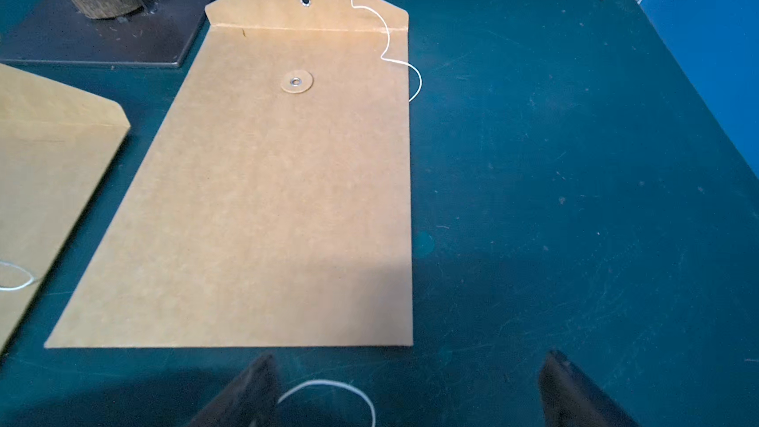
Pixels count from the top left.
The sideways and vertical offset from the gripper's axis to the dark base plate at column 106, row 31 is 25.0 cm to the left and 9.5 cm up.
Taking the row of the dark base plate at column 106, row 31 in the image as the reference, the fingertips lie below it.
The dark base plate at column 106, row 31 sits 34.4 cm from the gripper's fingertips.
